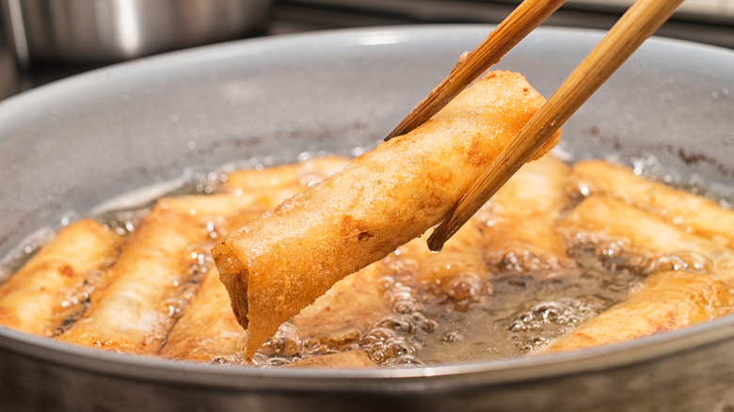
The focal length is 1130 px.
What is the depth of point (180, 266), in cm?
39.2
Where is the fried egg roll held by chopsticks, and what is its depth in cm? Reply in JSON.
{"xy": [368, 204], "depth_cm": 30.0}
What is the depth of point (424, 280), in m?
0.38
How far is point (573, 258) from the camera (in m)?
0.39
